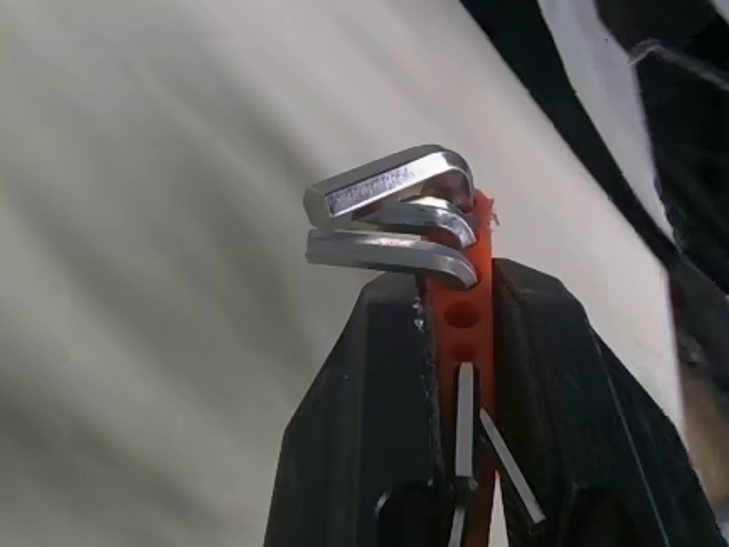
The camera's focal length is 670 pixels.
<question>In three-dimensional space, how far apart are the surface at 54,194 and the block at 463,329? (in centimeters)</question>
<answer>A string stretched from the surface at 54,194 to the block at 463,329 would measure 10.4 cm.</answer>
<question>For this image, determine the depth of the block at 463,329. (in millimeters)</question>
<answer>The range from the camera to the block at 463,329 is 83 mm.</answer>
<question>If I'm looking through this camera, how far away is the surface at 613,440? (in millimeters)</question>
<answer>Measured from the camera, the surface at 613,440 is 63 mm away.</answer>
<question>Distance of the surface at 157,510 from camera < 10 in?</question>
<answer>yes</answer>
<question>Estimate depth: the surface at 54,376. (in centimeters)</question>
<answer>The distance between the lens and the surface at 54,376 is 12.4 cm.</answer>
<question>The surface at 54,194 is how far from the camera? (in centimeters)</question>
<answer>The surface at 54,194 has a depth from the camera of 14.6 cm.</answer>
